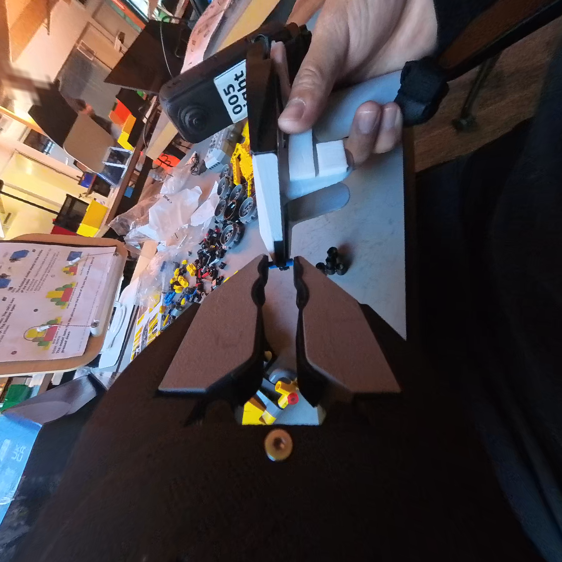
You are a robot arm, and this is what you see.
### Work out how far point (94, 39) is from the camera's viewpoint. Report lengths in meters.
4.698 meters

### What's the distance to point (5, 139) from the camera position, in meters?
4.596 meters

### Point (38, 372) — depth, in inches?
15.9 inches

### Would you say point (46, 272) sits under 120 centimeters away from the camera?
Yes

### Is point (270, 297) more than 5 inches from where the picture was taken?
Yes

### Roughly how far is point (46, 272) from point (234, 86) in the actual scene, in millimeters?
585 millimeters

